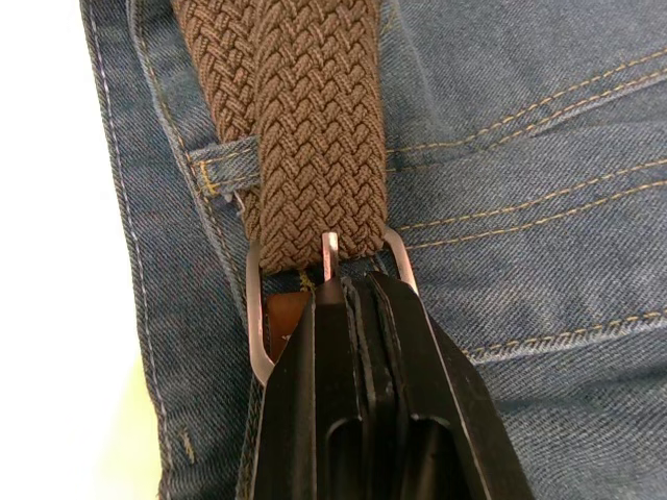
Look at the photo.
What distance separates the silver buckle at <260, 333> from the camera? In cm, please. 9.3 centimetres from the camera.
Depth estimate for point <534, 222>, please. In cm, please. It's roughly 11.0 centimetres from the lens.
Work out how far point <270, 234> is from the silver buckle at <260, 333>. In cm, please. Roughly 2.3 centimetres in a straight line.
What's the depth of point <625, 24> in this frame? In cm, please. Around 13.5 centimetres.
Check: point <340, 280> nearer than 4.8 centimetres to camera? No
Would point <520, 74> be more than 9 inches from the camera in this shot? No
